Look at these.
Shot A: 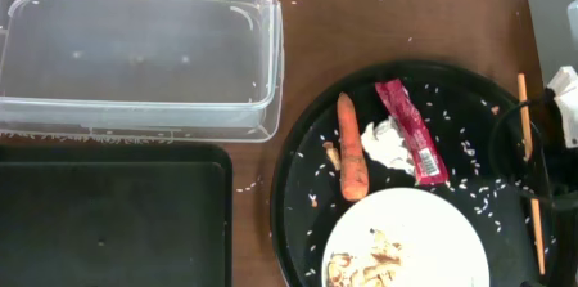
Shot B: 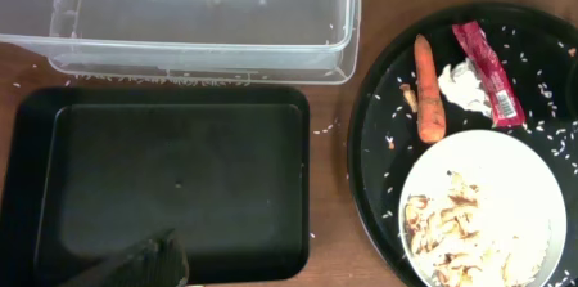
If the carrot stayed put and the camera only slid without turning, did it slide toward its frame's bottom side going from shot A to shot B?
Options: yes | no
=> yes
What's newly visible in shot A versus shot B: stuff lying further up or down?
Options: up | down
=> up
